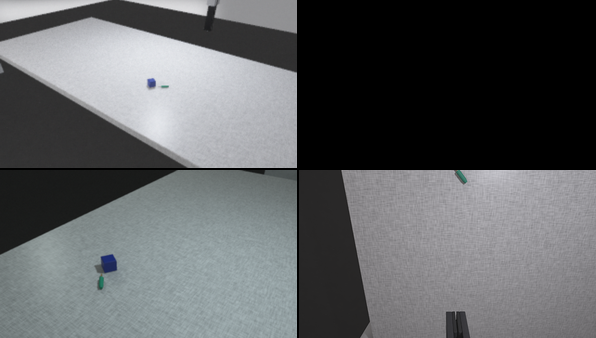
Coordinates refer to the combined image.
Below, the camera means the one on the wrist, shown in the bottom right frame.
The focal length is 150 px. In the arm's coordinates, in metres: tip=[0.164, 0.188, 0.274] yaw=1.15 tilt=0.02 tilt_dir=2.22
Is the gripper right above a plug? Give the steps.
Plug: at (461, 176)
Where the gripper would land: (446, 241)
Error right in the image ≈ 0.033 m
Error up in the image ≈ 0.153 m
Image right, in the arm's axes = (cos(yaw), sin(yaw)) = (cos(1.15), sin(1.15)) = (0.408, 0.913)
Image up, in the arm's axes = (-sin(yaw), cos(yaw)) = (-0.913, 0.408)
Move = error right × image right + error up × image up = 0.033 × (0.408, 0.913) + 0.153 × (-0.913, 0.408) = (-0.126, 0.093) m
Target = tip + move = (0.164, 0.188) + (-0.126, 0.093) = (0.038, 0.281) m
Length of the move = √((-0.126)² + 0.093²) = 0.157 m
Lined up (within 0.02 m)? 0.157 ≥ 0.02, so no
